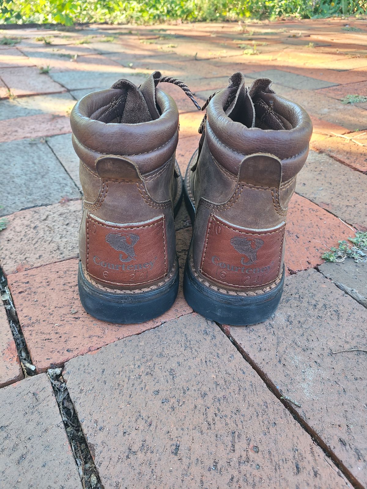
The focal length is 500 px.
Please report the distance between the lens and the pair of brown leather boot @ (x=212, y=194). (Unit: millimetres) About 385 mm.
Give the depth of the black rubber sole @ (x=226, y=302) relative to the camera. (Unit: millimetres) About 395 mm.
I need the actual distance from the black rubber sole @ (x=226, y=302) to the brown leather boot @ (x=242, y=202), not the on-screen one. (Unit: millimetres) About 83 mm.
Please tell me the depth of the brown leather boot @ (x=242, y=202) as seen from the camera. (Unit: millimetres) About 362 mm.
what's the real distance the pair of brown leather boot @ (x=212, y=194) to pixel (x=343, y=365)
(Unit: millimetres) About 164 mm.
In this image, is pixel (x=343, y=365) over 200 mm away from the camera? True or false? True.
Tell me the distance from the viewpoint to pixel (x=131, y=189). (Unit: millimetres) About 355 mm.
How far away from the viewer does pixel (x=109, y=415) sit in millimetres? About 346 mm.
